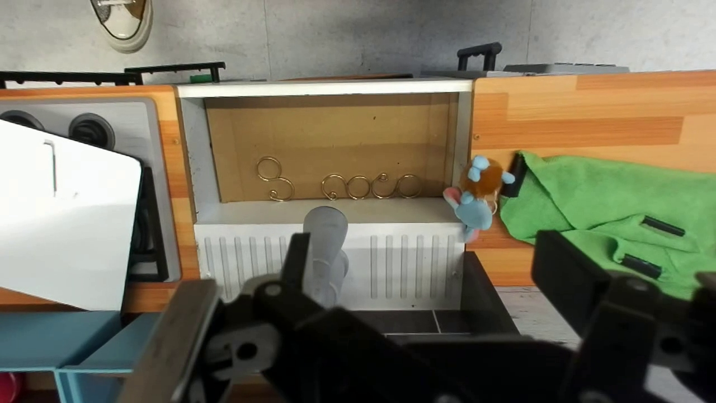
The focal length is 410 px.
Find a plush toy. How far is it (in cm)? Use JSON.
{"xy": [483, 177], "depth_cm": 41.4}
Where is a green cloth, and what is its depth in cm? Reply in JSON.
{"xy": [588, 197], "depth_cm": 44.3}
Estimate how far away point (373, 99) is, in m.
0.505
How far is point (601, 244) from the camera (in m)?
0.455
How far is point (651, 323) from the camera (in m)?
0.097
